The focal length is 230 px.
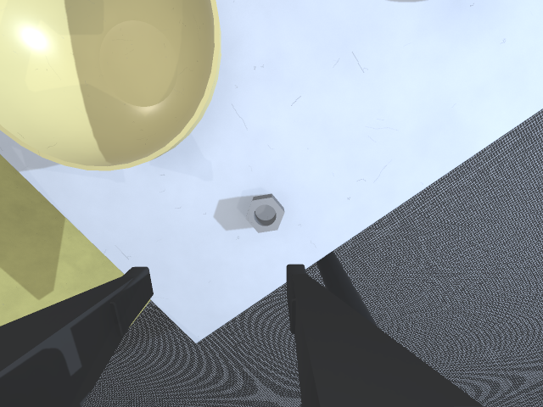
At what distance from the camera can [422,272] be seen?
1093 millimetres

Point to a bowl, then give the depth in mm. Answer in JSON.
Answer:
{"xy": [106, 77], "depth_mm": 200}

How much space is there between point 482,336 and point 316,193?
5.104 feet

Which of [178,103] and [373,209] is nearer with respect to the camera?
[178,103]

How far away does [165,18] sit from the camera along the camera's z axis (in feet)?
0.614

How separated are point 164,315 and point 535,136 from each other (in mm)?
1809

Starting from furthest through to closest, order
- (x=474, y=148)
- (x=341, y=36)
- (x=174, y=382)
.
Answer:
(x=174, y=382) → (x=474, y=148) → (x=341, y=36)

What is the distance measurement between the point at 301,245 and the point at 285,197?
54 millimetres

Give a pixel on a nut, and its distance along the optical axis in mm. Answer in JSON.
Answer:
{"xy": [260, 222], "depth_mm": 225}

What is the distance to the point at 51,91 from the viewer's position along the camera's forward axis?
0.182 m

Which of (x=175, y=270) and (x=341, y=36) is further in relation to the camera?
(x=175, y=270)

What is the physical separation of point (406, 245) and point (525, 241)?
0.536 metres

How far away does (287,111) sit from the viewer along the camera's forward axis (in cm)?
21.1

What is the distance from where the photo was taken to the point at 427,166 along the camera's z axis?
223 millimetres

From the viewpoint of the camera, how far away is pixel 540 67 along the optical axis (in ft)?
0.664

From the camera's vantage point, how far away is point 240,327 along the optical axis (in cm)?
116.5

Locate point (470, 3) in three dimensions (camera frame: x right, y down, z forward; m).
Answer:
(0.163, -0.164, 0.191)

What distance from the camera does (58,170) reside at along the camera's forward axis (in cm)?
22.3

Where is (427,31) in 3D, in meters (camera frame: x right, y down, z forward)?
(0.131, -0.144, 0.196)
